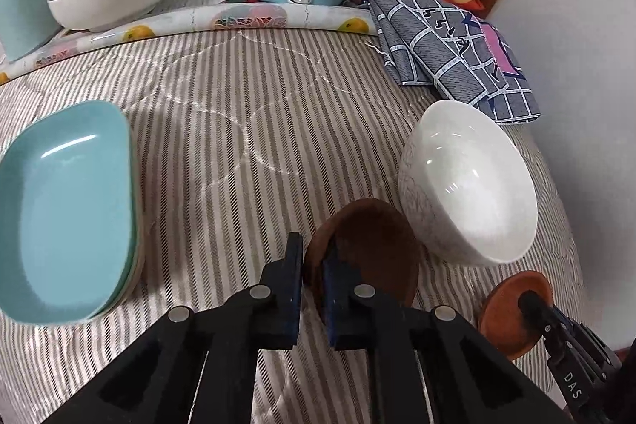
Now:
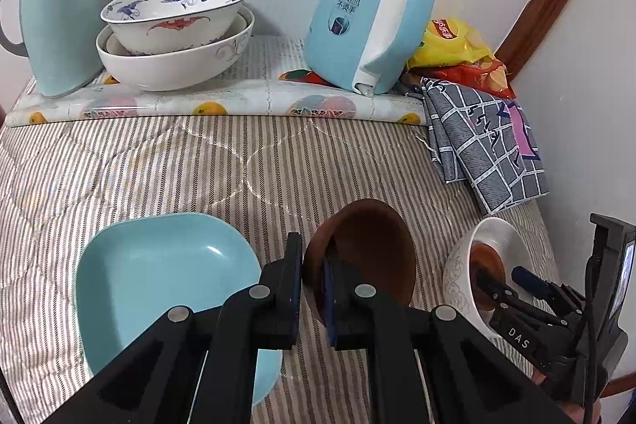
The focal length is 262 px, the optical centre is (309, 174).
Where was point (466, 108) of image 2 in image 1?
[420, 10]
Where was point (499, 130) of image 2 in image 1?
[468, 39]
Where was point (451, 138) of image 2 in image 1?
[401, 34]
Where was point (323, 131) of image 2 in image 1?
[252, 39]
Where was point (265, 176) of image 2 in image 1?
[182, 80]
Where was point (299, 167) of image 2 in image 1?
[217, 68]
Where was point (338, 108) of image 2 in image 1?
[266, 14]
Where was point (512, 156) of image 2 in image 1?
[489, 68]
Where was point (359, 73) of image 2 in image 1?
out of view
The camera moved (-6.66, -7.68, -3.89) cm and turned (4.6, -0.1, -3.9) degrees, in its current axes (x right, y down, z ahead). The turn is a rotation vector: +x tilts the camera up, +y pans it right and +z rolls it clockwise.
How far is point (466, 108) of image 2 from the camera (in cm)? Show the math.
In image 1: (420, 10)
Lens distortion: too large to triangulate
Depth by eye ~ 30.1 cm
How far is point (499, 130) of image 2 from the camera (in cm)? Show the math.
In image 1: (468, 39)
Lens distortion: too large to triangulate
Depth by eye ~ 32.3 cm
